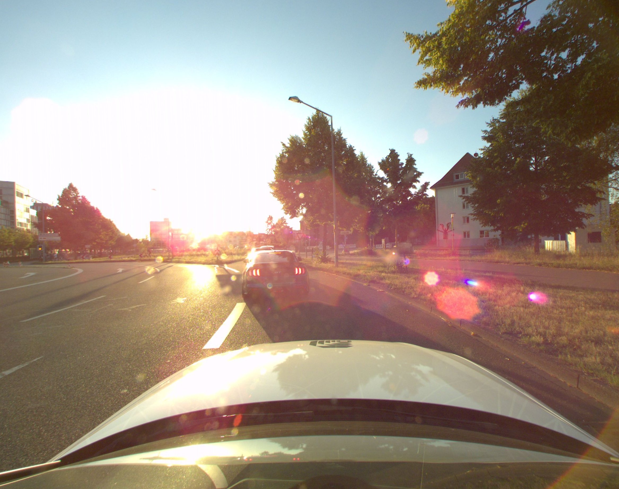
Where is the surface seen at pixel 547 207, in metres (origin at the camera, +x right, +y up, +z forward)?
(12.51, 1.94, 12.60)

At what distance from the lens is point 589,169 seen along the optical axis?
11.0m

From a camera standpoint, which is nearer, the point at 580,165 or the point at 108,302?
the point at 108,302

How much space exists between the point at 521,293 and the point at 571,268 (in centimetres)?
684

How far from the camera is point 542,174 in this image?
13.3m

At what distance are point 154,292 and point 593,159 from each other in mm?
18749

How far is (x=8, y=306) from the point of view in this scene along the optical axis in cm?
732

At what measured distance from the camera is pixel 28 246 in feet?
222

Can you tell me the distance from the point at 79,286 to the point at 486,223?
20629 mm

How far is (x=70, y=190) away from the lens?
54.7m

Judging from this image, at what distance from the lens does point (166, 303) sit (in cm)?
710

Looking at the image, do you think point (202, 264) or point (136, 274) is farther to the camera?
point (202, 264)

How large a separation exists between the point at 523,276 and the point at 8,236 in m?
85.8

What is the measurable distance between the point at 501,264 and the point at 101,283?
18.8 metres

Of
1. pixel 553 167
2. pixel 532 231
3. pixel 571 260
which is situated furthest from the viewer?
pixel 553 167

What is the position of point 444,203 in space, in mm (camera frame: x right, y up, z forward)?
(26275, 7715, 47671)

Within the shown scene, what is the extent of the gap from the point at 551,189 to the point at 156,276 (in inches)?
904

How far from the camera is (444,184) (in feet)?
154

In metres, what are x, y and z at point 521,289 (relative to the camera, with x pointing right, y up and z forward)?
(5.80, -1.20, 6.59)

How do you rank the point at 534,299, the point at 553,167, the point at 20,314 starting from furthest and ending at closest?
the point at 553,167, the point at 20,314, the point at 534,299

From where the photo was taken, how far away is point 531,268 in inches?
419

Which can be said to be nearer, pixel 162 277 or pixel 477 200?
pixel 162 277

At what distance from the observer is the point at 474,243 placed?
44616 mm
